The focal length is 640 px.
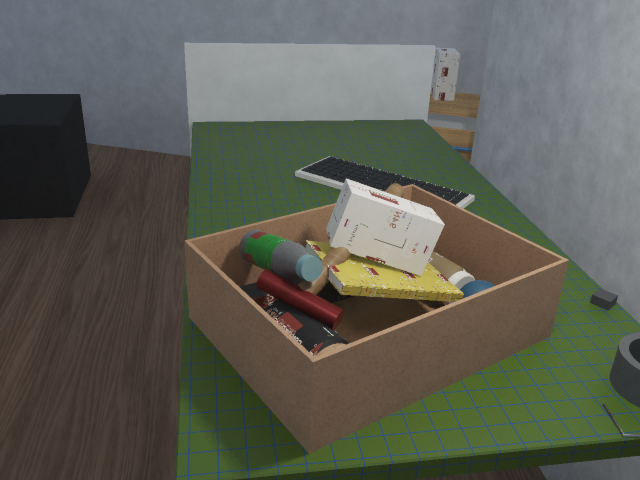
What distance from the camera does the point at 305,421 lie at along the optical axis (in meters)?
0.66

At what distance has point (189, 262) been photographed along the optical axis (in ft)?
2.74

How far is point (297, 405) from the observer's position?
2.186 ft

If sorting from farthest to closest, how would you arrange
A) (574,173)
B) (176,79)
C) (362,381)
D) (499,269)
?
(176,79)
(574,173)
(499,269)
(362,381)

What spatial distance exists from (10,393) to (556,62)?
64.18 inches

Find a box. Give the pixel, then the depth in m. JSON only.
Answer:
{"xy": [384, 227], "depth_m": 0.820}

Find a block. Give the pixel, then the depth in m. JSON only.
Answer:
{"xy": [603, 299], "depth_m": 0.943}

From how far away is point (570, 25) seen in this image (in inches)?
53.65

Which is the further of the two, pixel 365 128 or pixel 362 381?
pixel 365 128

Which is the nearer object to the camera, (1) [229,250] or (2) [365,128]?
(1) [229,250]

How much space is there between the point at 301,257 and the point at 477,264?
12.79 inches

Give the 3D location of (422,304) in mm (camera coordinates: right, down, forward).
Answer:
(150, 94, 934)

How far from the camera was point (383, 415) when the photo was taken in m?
0.72

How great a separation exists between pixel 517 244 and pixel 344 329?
26.7 centimetres

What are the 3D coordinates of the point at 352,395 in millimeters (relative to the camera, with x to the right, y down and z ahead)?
(34, 164, 672)

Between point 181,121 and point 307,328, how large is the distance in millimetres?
2864

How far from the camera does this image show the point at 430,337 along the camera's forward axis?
713 mm

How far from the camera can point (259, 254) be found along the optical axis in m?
0.81

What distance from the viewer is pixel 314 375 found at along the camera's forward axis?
62.4 cm
